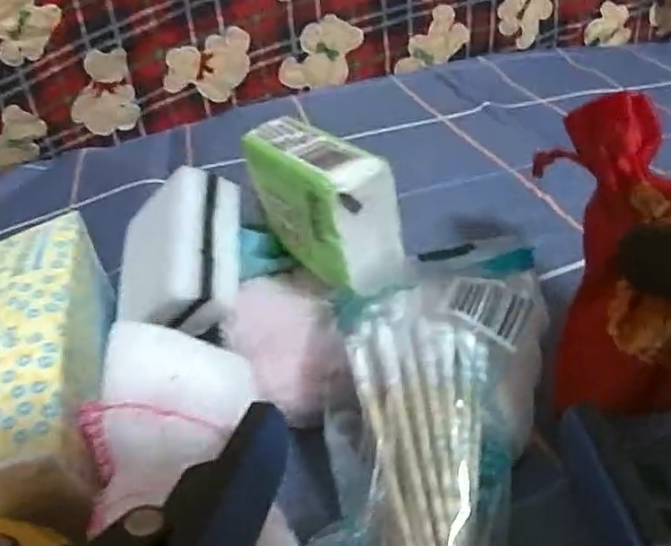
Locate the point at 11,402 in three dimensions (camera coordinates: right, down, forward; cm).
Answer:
(-9.5, 3.6, 13.6)

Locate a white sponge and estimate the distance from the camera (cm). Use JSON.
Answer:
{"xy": [179, 253], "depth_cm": 18.5}

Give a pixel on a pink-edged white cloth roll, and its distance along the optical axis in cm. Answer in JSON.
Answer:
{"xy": [170, 405], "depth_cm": 14.3}

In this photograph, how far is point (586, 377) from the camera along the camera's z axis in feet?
0.51

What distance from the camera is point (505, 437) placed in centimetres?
12.5

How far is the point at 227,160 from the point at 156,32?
0.13 m

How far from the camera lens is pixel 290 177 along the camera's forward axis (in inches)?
6.85

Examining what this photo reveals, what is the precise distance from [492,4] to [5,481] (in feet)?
1.66

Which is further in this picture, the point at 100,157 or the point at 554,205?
the point at 100,157

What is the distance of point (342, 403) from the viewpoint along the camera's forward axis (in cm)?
14.4

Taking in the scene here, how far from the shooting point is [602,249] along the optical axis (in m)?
0.17

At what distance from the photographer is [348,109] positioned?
1.329 feet

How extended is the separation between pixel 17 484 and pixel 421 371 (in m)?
0.11

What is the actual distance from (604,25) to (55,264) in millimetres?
557

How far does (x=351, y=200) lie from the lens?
0.16 metres

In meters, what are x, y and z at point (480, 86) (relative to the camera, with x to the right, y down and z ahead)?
(0.115, -0.153, 0.417)

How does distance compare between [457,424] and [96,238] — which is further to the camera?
[96,238]

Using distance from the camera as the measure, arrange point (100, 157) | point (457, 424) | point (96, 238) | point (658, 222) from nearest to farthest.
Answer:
point (457, 424), point (658, 222), point (96, 238), point (100, 157)

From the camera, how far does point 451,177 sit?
1.009ft

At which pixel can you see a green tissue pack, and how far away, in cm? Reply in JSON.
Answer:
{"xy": [322, 208], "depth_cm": 16.4}
